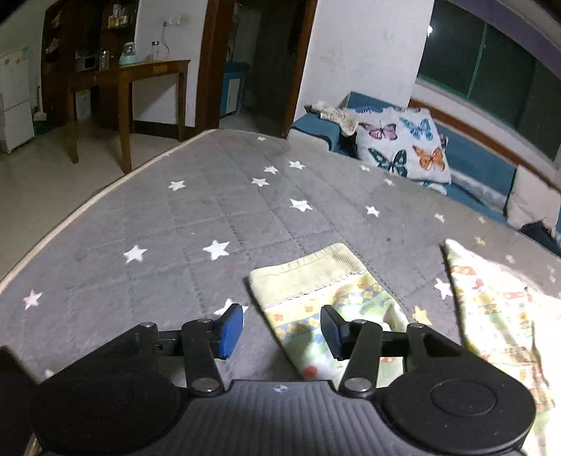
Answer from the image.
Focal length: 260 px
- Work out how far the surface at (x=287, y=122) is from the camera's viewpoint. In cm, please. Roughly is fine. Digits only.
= 186
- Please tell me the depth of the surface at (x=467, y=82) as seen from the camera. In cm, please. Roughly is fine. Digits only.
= 166
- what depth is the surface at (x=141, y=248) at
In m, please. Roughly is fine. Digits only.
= 0.22
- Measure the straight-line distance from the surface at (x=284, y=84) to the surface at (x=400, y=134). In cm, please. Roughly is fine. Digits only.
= 240
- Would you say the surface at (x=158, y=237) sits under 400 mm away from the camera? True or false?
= true
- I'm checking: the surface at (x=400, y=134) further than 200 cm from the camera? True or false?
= false
